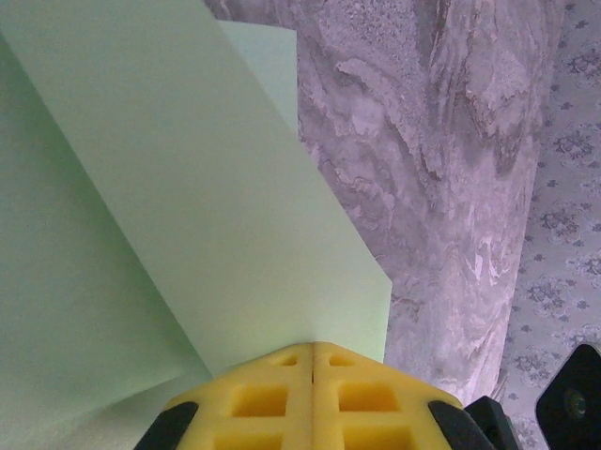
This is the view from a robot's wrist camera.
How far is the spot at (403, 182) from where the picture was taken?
18.0 centimetres
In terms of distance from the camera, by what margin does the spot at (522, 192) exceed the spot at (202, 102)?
36.8 centimetres
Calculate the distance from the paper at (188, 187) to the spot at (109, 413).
5.2 centimetres
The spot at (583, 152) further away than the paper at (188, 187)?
yep
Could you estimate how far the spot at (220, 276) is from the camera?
7.3 centimetres
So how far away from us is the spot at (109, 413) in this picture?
7.7 centimetres
